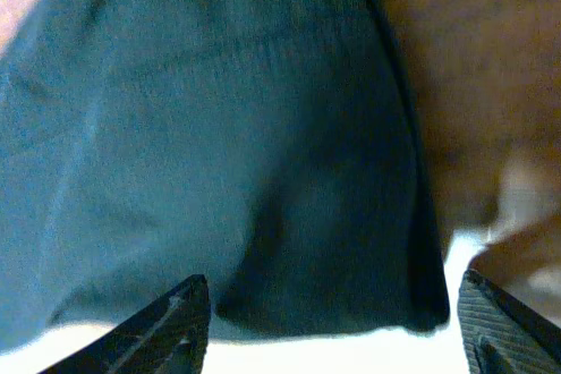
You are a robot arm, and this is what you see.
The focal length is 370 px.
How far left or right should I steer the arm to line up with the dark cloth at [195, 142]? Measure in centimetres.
4.4 cm to the left

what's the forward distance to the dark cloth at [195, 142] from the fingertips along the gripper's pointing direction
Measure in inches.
1.5 in

